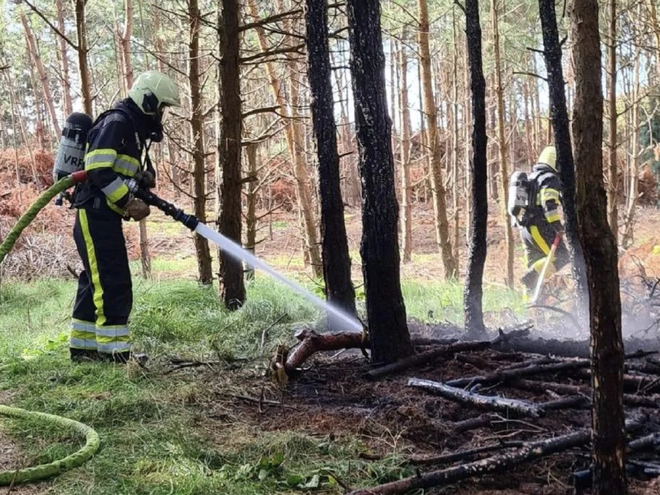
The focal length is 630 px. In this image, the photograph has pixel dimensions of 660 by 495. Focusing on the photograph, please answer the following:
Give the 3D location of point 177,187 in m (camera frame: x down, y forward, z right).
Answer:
(-0.79, 8.30, -2.01)

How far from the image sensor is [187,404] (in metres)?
4.36

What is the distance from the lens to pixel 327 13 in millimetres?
6281

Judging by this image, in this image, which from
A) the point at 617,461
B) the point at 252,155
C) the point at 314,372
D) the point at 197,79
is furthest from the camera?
the point at 252,155

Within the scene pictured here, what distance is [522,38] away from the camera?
58.4ft

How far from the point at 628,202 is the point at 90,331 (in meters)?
18.7

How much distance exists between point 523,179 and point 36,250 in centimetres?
1041

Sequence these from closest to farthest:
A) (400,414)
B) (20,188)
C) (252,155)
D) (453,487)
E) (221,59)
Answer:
1. (453,487)
2. (400,414)
3. (221,59)
4. (252,155)
5. (20,188)

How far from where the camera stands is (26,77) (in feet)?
117

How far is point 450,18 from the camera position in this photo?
18.3m

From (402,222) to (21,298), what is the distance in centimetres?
1266

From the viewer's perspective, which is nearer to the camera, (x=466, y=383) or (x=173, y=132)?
(x=466, y=383)

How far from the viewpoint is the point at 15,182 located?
23025 mm

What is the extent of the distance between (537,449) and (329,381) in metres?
2.05

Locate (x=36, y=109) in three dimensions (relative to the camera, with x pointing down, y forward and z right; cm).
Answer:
(-755, 3464, -1607)

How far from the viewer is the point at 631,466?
301cm

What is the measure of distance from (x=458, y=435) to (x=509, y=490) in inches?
29.0

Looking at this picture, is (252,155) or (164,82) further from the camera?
(252,155)

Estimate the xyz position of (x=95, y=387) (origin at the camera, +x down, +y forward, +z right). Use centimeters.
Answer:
(106, 475, -176)

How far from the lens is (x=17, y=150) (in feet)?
84.8

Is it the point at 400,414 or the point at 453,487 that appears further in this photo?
the point at 400,414

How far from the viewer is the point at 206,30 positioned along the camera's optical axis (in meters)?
13.9

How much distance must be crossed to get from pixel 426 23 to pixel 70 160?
7.33m
